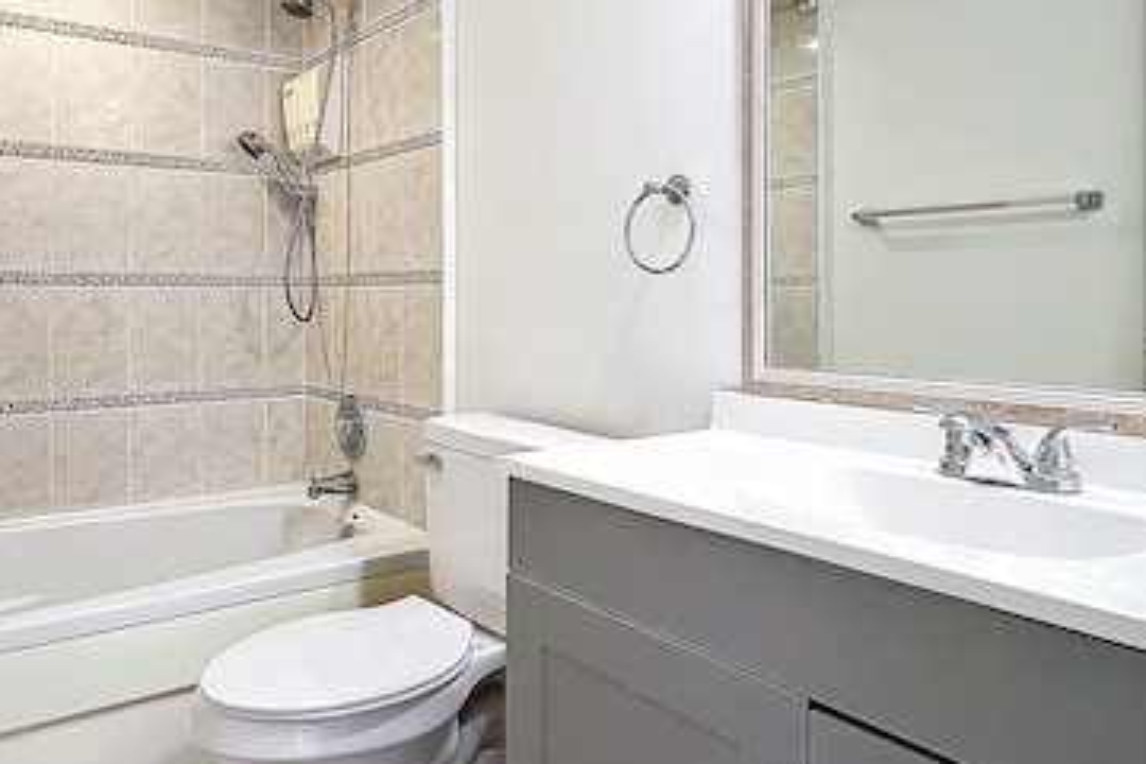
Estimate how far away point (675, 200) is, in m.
1.612
